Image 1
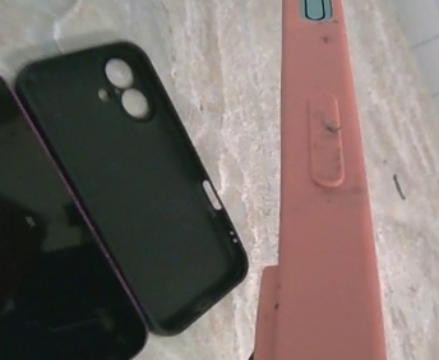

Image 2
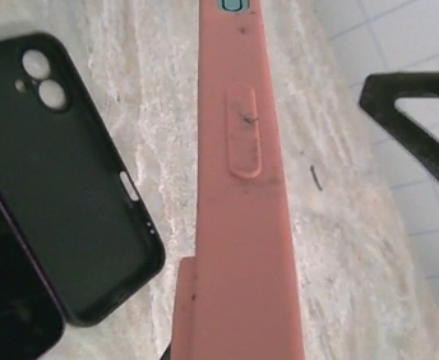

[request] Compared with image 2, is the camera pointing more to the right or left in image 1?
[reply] left
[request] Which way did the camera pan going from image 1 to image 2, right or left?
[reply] right
